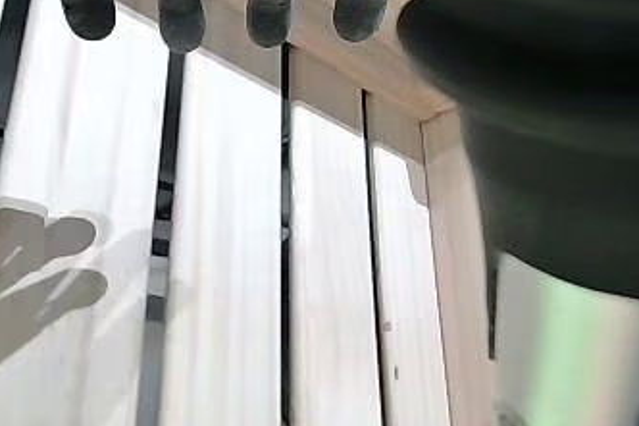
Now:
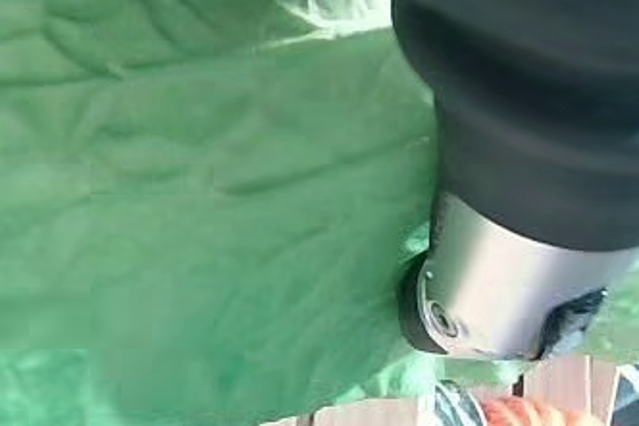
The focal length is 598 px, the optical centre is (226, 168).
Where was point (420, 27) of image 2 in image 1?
on the gripper
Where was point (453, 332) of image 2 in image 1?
on the gripper
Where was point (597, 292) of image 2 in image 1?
on the gripper
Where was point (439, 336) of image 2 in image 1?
on the gripper
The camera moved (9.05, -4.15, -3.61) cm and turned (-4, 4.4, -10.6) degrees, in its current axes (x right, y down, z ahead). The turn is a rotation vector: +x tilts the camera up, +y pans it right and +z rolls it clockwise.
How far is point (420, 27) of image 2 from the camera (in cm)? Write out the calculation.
Match in image 1: it moves with the camera, so can't triangulate
Depth ~ 7.3 cm
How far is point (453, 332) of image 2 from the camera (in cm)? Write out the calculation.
Match in image 1: it moves with the camera, so can't triangulate
Depth ~ 10.4 cm
